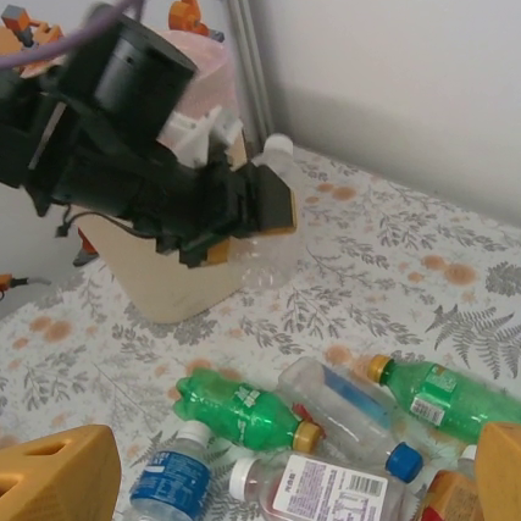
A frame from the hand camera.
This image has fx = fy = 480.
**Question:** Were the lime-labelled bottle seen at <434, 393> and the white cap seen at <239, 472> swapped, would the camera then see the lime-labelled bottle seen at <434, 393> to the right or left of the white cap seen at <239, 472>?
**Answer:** left

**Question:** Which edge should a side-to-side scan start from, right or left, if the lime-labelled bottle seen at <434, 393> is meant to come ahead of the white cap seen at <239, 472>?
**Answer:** right

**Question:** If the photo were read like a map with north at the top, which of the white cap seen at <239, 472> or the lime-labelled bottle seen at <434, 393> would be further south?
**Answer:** the white cap

